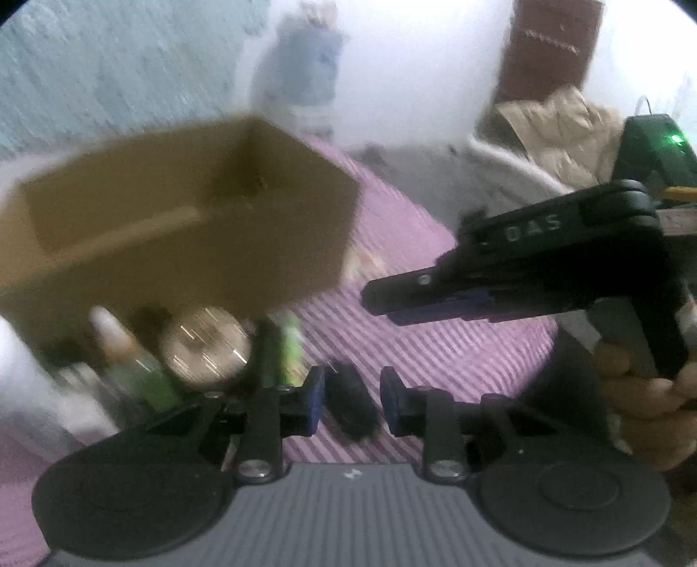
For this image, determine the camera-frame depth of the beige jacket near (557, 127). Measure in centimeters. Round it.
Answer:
Roughly 62 centimeters from the viewpoint.
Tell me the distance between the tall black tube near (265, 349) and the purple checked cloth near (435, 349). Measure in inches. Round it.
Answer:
Roughly 6 inches.
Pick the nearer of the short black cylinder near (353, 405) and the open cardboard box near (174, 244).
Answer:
The open cardboard box is nearer.
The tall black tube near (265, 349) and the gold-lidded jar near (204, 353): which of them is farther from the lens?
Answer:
It's the tall black tube.
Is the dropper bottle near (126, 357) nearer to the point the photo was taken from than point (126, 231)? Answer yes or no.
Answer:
Yes
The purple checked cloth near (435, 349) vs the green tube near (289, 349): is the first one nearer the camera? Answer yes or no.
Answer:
No
